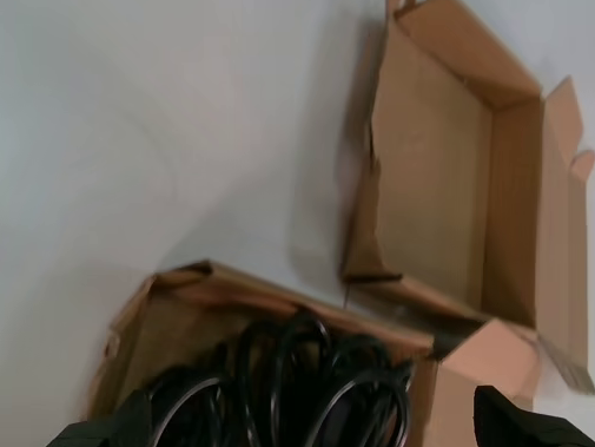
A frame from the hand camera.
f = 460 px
The range offset of pixel [496, 228] beyond pixel [178, 184] is 16.7 cm.
In camera coordinates, pixel [31, 376] has a depth of 21.2 cm.
The depth of pixel [200, 380] is 20.5 cm.
The distance from the camera to pixel [268, 425] is 21.0 cm.
Of the pair pixel [315, 354] and pixel [467, 311], the one farther out is pixel [467, 311].
The vector from pixel [178, 184] to pixel [200, 380] has a length of 11.4 cm.
The vector from pixel [496, 228] to pixel [268, 425] has a length of 31.3 cm.
